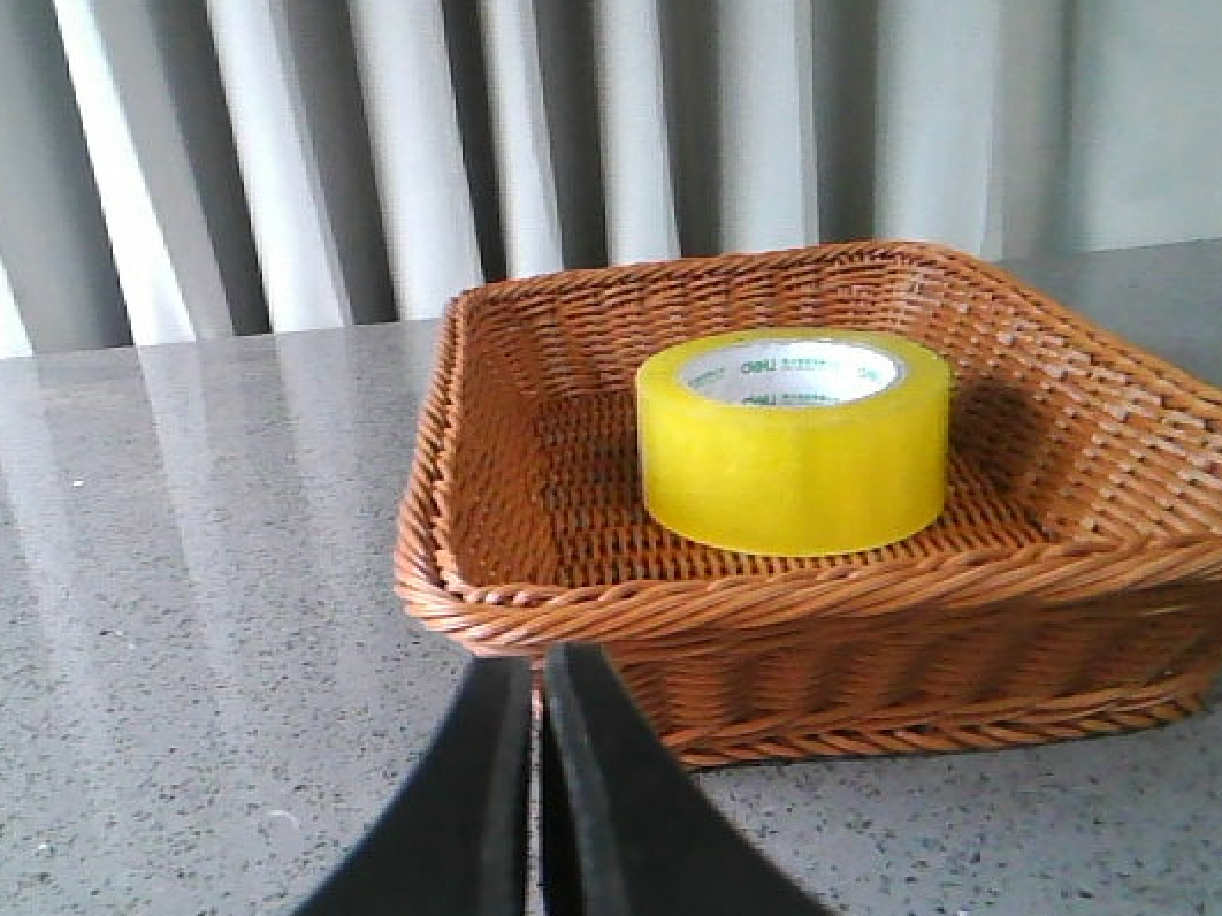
Is the tape too big across to fit between gripper fingers set to 7.8 cm? Answer yes or no. Yes
To place the tape at the brown wicker basket near 928,638, would a person move it down or up in the picture? Down
